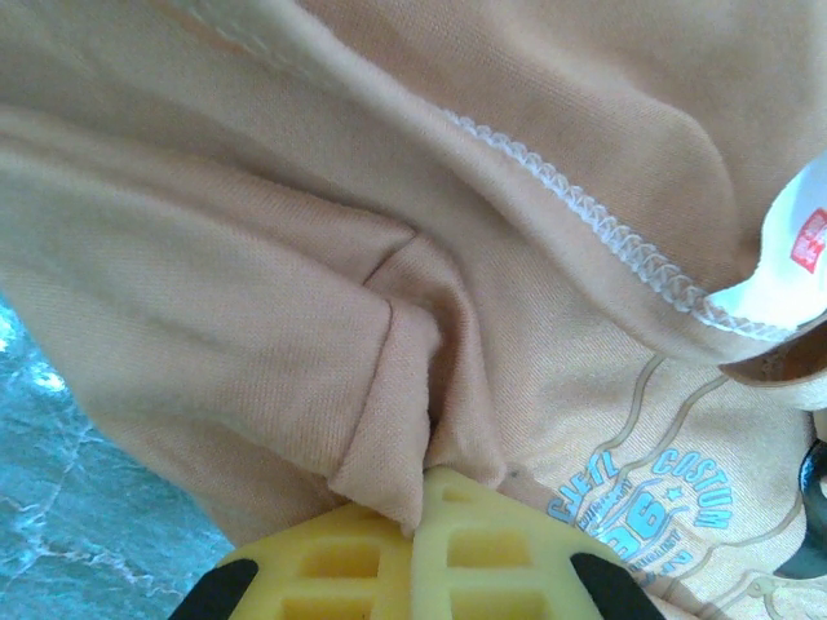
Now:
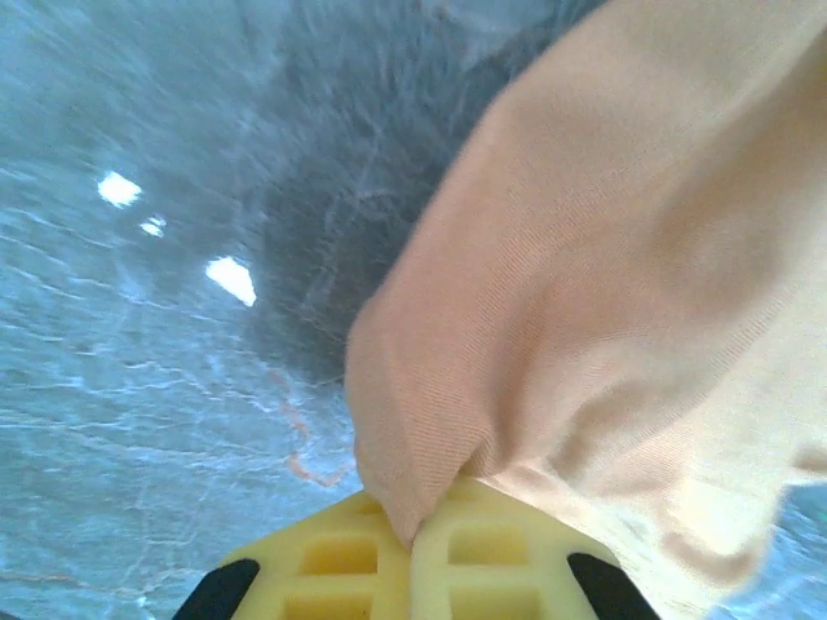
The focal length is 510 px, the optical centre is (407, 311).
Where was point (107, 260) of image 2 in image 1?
out of view
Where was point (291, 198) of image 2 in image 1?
out of view
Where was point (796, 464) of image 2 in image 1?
out of view
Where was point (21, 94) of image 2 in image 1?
out of view
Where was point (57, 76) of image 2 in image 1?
out of view
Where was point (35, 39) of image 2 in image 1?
out of view
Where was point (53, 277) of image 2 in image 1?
out of view
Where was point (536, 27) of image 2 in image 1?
out of view
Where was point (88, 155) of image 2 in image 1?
out of view
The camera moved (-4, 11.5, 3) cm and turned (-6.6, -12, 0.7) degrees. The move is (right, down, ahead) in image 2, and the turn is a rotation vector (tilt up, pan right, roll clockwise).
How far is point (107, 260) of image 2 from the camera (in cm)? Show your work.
Same point in image 1: out of view, so can't triangulate
Depth: about 9.7 cm
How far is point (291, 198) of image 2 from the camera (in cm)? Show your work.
Same point in image 1: out of view, so can't triangulate
Depth: about 9.4 cm
